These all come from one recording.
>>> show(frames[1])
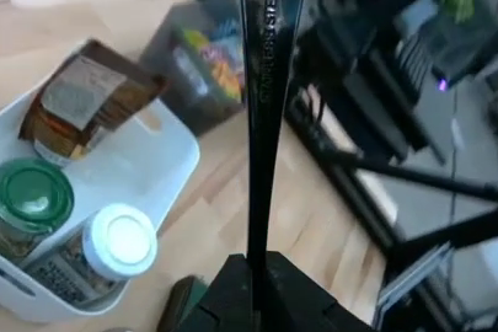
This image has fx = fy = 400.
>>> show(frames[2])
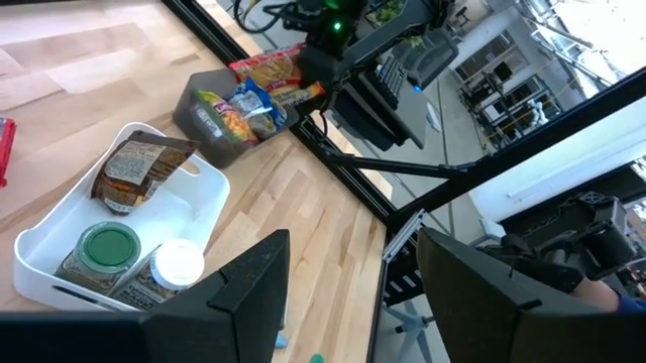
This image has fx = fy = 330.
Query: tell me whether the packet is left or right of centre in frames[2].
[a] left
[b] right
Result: a
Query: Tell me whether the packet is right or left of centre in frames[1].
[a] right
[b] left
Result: b
